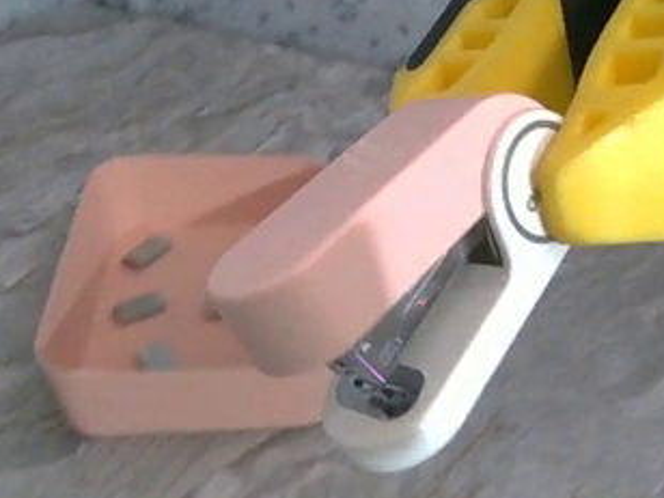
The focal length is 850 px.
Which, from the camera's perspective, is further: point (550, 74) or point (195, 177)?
point (195, 177)

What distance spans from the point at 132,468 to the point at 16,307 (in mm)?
132

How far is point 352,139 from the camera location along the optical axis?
0.622 meters

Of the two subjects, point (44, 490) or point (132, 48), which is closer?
point (44, 490)

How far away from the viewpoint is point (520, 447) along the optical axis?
0.378 meters

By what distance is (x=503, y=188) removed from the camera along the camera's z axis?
0.135 metres

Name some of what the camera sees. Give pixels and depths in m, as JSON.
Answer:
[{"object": "salmon-pink tray", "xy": [80, 384], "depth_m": 0.357}, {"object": "stapler", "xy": [382, 244], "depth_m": 0.123}]

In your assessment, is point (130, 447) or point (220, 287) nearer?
point (220, 287)

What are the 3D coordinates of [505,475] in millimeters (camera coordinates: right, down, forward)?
(76, 100, 365)

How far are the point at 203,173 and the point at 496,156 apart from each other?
1.253 feet

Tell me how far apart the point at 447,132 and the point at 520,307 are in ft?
0.104

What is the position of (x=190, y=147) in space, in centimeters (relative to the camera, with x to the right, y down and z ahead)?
(-9.5, -7.0, 60.4)

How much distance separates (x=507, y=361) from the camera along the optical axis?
427 mm

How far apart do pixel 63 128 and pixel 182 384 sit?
1.058 ft

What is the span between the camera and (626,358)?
429mm

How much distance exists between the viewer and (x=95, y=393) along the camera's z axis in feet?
1.181

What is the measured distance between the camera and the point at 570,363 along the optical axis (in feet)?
1.395

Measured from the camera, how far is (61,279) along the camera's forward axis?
1.331 ft
